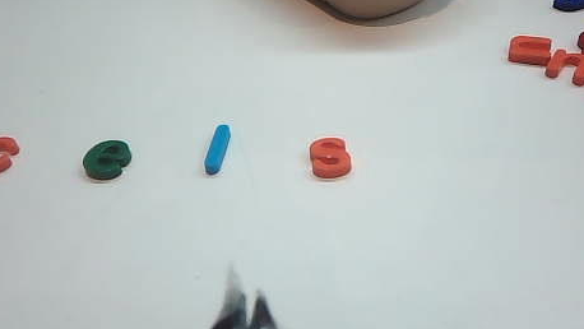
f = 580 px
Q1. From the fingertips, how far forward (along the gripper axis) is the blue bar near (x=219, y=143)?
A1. 177 millimeters

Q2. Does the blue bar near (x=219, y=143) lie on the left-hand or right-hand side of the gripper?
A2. Left

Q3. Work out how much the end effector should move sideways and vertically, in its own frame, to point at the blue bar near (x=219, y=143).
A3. 37 millimeters to the left; 101 millimeters down

